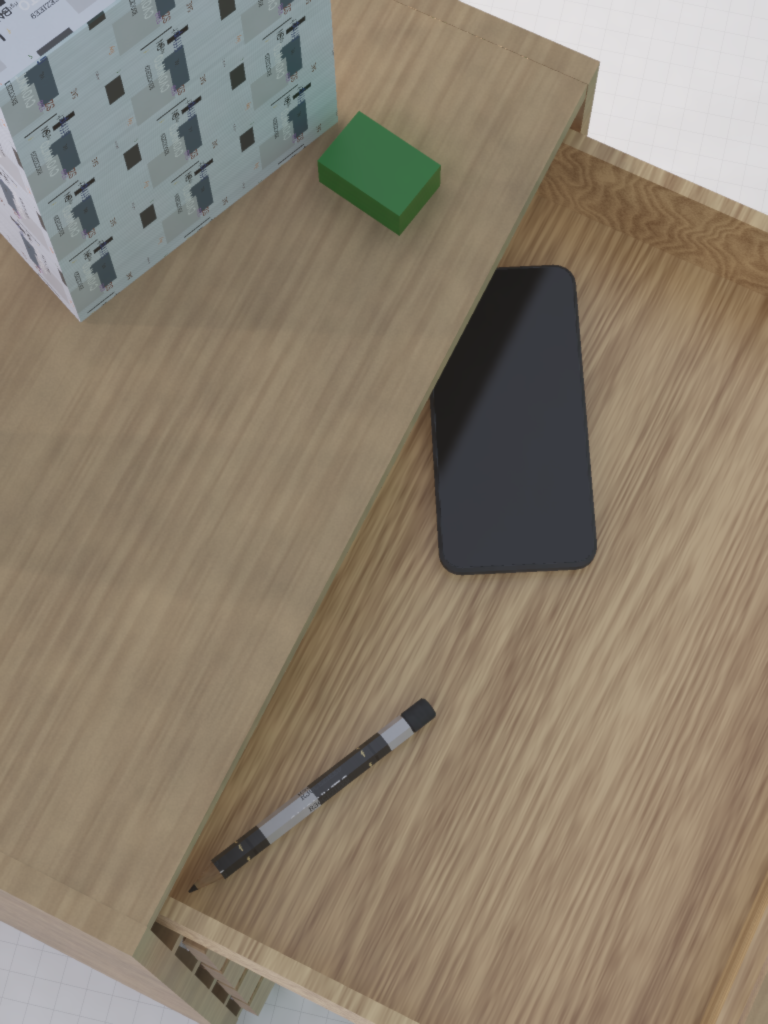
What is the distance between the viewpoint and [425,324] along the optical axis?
0.923 meters

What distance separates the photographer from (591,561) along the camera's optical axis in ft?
3.225

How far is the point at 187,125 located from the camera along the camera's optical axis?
0.851 metres

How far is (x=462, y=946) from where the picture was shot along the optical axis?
93.4 centimetres

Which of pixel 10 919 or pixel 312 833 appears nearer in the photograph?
pixel 312 833

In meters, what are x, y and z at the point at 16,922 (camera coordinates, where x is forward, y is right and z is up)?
(1.189, -0.204, -0.228)

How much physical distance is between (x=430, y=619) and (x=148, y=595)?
0.150m

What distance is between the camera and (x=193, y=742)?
2.850ft

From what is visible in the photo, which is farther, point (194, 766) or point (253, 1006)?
point (253, 1006)

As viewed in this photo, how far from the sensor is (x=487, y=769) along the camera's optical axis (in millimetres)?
957

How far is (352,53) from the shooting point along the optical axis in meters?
0.963

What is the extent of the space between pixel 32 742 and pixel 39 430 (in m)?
0.135

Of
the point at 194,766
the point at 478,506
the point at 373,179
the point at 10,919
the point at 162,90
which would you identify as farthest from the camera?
the point at 10,919

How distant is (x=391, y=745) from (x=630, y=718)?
0.109m

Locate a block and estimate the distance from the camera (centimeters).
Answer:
(379, 173), 92.3 centimeters

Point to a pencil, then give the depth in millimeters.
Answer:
(316,793), 944 millimeters

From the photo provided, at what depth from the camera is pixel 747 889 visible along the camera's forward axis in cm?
94.0

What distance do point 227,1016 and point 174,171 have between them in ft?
1.877

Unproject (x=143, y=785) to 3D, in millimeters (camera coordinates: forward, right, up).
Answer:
(864, -97, -110)
